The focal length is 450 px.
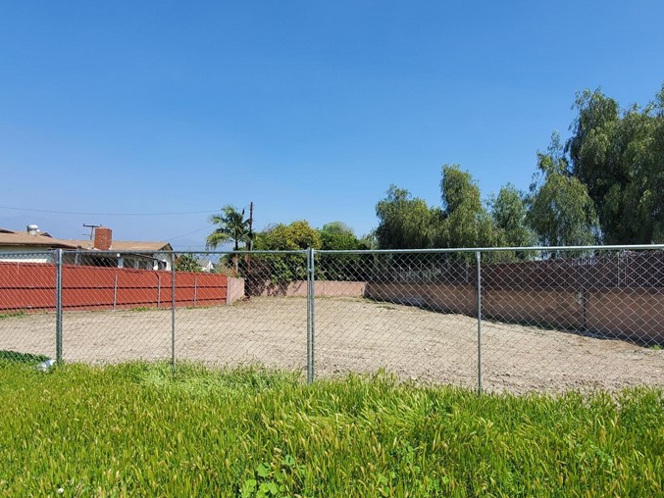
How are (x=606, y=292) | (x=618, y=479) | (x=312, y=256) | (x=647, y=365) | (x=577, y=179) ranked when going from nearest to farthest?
(x=618, y=479), (x=312, y=256), (x=647, y=365), (x=606, y=292), (x=577, y=179)

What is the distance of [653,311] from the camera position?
10327 mm

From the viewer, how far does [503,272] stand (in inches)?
551

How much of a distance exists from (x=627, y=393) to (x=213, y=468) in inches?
129

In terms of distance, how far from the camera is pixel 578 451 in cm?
265

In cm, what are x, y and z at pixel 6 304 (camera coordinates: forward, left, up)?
(1561, 1077, -187)

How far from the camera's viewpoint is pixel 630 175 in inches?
681

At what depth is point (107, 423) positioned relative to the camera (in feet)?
11.7

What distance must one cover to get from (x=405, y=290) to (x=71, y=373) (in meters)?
11.1

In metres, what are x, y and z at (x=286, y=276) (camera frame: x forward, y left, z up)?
(11.99, 1.16, -0.76)

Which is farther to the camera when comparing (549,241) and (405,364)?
(549,241)

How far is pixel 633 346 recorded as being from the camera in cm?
978

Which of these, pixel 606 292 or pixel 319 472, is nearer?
pixel 319 472

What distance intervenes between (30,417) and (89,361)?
4665 mm

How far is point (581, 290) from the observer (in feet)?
39.6

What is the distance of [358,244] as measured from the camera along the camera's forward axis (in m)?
36.8

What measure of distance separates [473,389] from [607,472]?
8.63ft

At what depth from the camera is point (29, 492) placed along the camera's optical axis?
93.9 inches

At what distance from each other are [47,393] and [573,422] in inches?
191

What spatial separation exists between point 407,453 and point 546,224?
19.6m

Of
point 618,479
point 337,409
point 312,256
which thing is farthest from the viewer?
point 312,256

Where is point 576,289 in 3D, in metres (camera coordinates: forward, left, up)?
(12.19, -6.88, -1.16)

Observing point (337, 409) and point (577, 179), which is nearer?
point (337, 409)
